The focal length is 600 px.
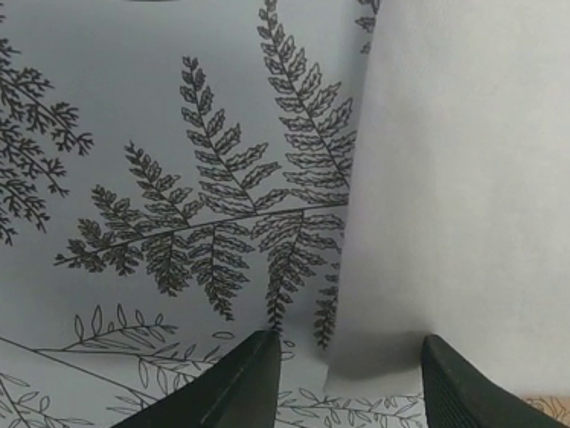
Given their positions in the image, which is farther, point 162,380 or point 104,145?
point 162,380

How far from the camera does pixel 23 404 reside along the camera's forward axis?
6.12 inches

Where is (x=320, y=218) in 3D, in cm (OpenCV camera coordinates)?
(0.8, 0.1, 13.2)

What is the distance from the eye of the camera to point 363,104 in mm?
117

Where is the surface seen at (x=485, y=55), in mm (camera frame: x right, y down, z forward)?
(37, -29, 109)

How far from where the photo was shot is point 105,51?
0.370ft

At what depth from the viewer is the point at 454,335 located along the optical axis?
141 mm

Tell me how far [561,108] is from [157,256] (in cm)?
8.9

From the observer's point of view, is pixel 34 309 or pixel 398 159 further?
pixel 34 309

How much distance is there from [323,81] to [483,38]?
0.030 metres

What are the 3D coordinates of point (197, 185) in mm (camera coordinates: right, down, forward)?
(-18, -6, 127)

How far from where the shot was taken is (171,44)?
0.113 metres

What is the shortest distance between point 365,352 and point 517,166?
60mm

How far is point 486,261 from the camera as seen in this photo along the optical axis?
0.129 meters

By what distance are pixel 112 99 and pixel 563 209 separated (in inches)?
3.67

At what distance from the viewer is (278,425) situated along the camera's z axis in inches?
6.52

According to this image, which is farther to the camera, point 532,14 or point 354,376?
point 354,376

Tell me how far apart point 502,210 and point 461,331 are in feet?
0.110

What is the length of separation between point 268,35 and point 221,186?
3.2 centimetres

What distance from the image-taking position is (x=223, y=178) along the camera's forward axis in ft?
0.414

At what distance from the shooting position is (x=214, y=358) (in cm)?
15.1
